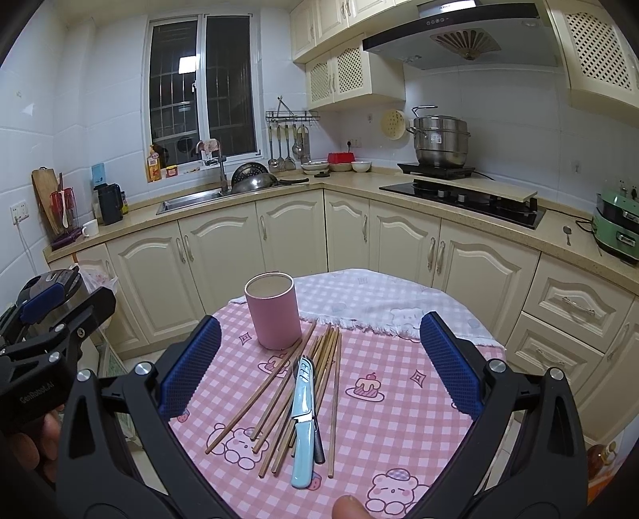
Based on this photo, what's the distance between the light blue sheathed knife at pixel (302, 409) and the pink cup at pixel (271, 300)? Answer in a sentence. Answer: The pink cup at pixel (271, 300) lies at a distance from the light blue sheathed knife at pixel (302, 409) of about 165 mm.
checking depth order, the chopstick at pixel (302, 339) or the dark utensil at pixel (247, 170) nearer the camera? Answer in a sentence. Answer: Comparing the chopstick at pixel (302, 339) and the dark utensil at pixel (247, 170), the smaller distance from the camera belongs to the chopstick.
Set the gripper width for the pink cup at pixel (271, 300): how wide is it? Answer in a sentence. Answer: The pink cup at pixel (271, 300) is roughly 76 mm across.
Tell me how long the pink cup at pixel (271, 300) is, end to end. Answer in a sentence. Answer: The object referred to as the pink cup at pixel (271, 300) is roughly 135 mm long.
What is the distance between the camera and the light blue sheathed knife at pixel (302, 409)? Answer in a sentence. Answer: The estimated depth of the light blue sheathed knife at pixel (302, 409) from the camera is 264 mm.
What's the camera depth reading for the pink cup at pixel (271, 300)? Answer in a sentence. Answer: The camera sees the pink cup at pixel (271, 300) at a depth of 353 mm.
